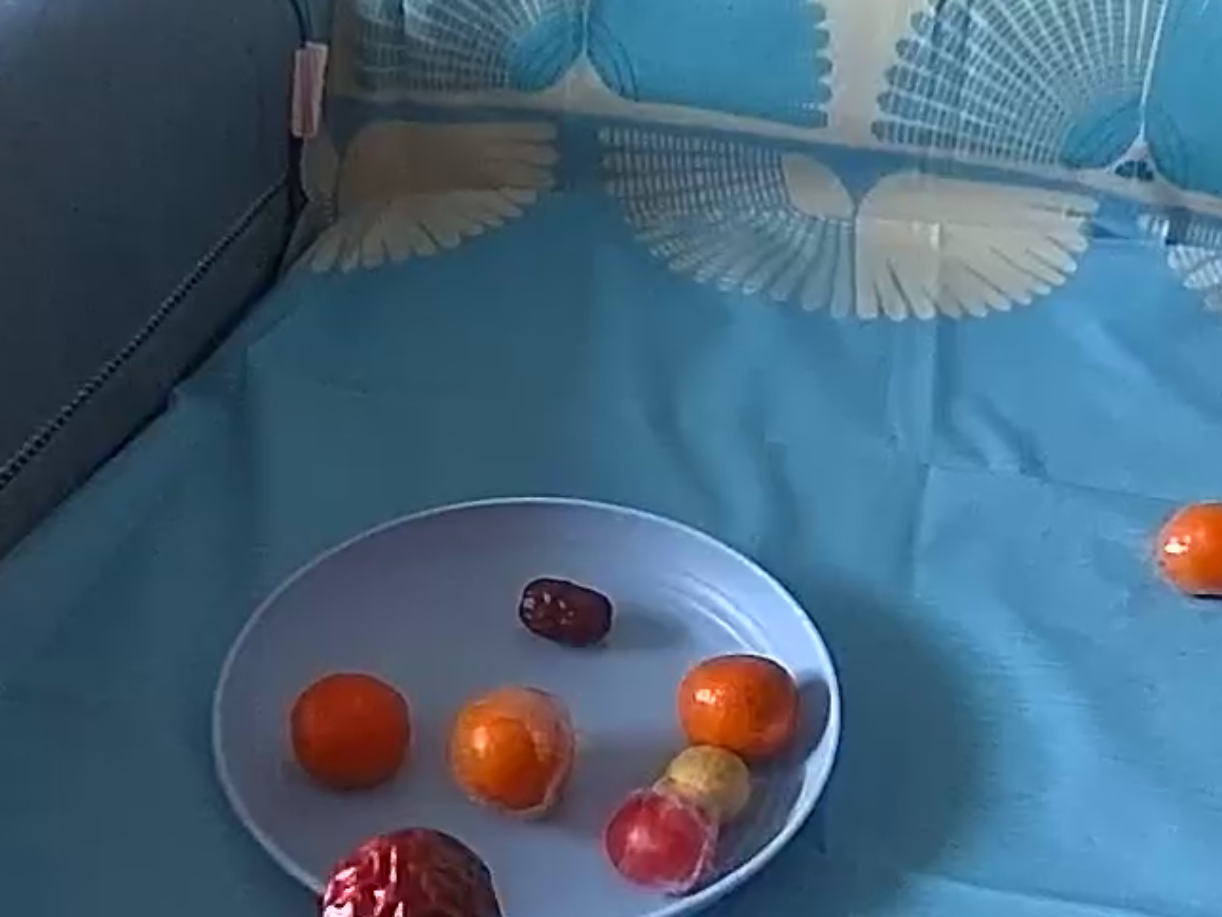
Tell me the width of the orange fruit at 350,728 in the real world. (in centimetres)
3.8 cm.

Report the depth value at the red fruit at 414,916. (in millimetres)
133 mm.

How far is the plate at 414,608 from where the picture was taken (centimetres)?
49.9 cm.

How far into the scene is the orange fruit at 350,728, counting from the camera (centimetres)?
44.1 cm.

